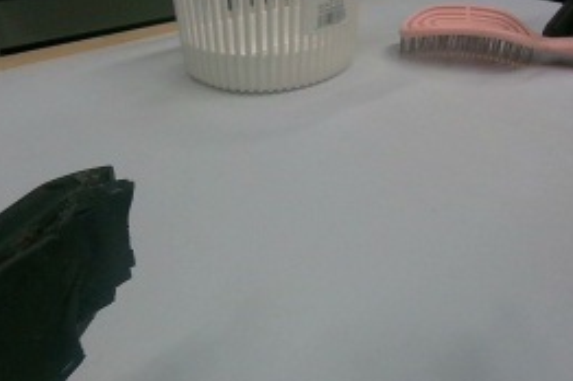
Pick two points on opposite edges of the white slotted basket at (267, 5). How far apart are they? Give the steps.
Actual size ≈ 13.9 cm
Edges: (173, 0), (359, 0)
Size in the image = 359 - 173 = 186 px
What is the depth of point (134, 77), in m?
0.39
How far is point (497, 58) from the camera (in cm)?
43.5
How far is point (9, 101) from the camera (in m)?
0.34
